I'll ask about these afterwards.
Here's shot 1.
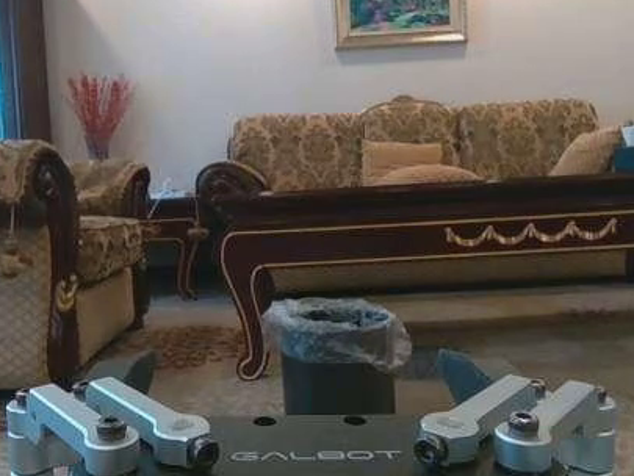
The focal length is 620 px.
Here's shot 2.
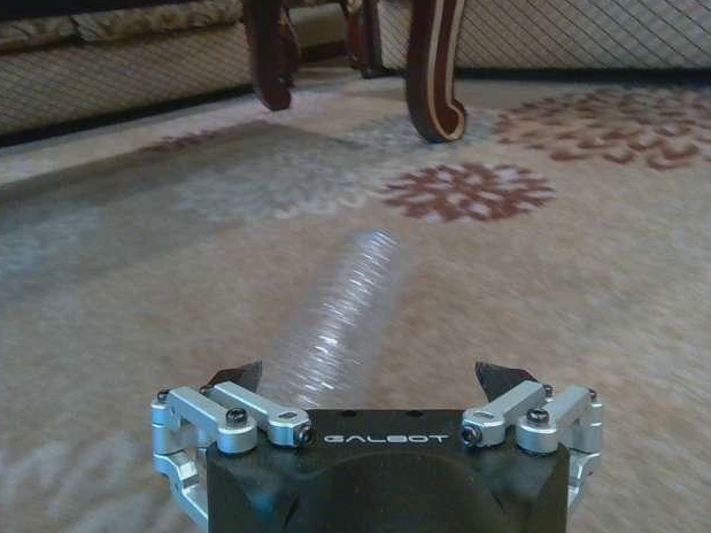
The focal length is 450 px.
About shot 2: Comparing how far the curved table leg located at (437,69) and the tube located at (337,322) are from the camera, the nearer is the tube.
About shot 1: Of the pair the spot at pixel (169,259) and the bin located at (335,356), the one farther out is the spot at pixel (169,259).
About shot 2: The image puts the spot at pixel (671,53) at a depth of 0.88 metres.
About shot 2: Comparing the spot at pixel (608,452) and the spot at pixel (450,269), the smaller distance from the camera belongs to the spot at pixel (608,452).
